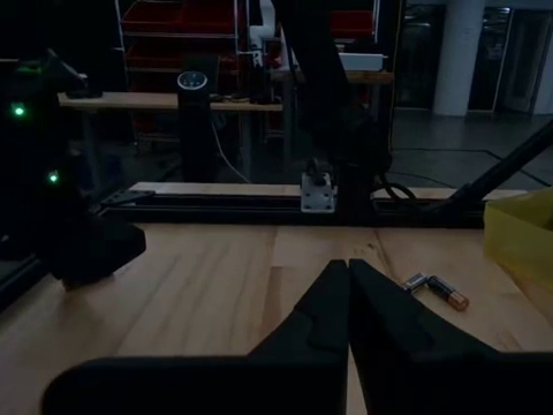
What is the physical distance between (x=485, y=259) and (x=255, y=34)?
235.6 centimetres

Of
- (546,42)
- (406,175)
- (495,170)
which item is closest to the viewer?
(495,170)

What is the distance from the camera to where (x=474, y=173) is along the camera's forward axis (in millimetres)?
3127

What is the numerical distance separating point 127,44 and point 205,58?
3.308 ft

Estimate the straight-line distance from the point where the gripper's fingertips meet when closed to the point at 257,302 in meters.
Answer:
0.28

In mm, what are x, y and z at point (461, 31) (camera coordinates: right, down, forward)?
(2380, -2267, 4581)

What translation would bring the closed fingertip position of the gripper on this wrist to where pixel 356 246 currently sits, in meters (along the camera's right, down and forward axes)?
(0.083, 0.030, 0.368)

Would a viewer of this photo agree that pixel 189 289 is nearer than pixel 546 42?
Yes

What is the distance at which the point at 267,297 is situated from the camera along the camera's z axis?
0.38 metres

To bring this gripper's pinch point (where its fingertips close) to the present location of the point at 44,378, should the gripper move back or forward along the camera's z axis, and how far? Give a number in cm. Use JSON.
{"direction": "forward", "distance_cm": 18.4}

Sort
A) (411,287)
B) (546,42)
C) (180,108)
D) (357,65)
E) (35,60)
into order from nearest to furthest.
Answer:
(35,60), (411,287), (180,108), (357,65), (546,42)

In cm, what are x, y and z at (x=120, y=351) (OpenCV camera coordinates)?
(-12.6, 11.7, 31.6)

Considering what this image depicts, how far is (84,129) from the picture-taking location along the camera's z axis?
10.123 ft

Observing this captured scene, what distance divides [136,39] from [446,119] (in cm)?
392.4

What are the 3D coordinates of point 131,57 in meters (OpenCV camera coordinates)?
(-1.311, -1.374, 3.557)

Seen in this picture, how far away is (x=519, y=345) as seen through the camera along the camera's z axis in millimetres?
301

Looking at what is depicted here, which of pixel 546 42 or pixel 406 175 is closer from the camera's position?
pixel 406 175

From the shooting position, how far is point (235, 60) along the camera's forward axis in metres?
3.19

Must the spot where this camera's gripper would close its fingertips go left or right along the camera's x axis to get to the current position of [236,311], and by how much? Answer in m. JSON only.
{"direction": "left", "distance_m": 0.058}

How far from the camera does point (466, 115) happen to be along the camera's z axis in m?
5.09

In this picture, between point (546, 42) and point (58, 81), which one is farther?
point (546, 42)

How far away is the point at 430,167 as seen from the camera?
3275 millimetres

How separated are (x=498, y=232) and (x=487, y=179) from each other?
0.381 ft

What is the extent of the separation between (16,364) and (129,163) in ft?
11.98

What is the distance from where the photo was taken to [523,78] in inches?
187.72

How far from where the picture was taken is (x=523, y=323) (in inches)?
12.84

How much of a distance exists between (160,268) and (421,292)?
0.948 ft
